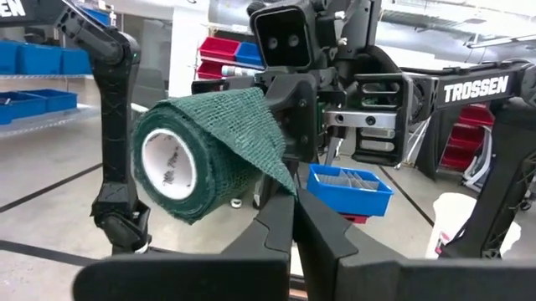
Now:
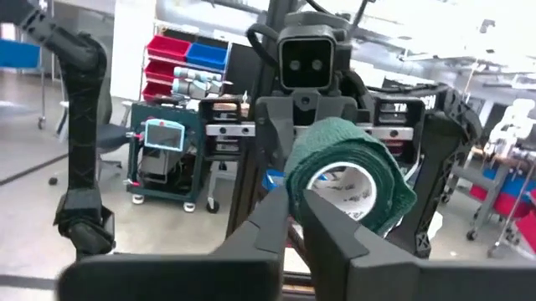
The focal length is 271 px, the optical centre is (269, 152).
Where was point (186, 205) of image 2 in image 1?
[233, 201]
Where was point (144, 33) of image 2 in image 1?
[197, 35]
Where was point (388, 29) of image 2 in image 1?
[453, 13]
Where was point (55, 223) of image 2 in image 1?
[91, 215]
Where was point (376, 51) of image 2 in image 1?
[439, 39]
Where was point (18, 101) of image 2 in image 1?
[94, 103]
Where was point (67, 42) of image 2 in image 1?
[94, 37]
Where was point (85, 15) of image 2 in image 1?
[149, 24]
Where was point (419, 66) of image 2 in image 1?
[491, 53]
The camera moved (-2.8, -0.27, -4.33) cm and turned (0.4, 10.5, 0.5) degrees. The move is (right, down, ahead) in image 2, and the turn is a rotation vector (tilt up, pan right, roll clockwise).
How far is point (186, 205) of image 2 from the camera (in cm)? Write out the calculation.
Same point in image 1: (233, 201)
Lens distortion: small
With the camera's turn undone = (233, 201) rotated by (-0.4, -10.5, -0.5) degrees = (181, 206)
Shift in x = 181 - 186 = -5 px, too small to triangulate
Estimated depth ~ 234.8 cm
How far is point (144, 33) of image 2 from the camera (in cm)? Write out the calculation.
Same point in image 1: (197, 35)
Lens distortion: small
With the camera's turn undone = (197, 35) rotated by (-0.4, -10.5, -0.5) degrees = (140, 30)
Shift in x = 140 - 144 = -4 px, too small to triangulate
Estimated depth ~ 423.1 cm
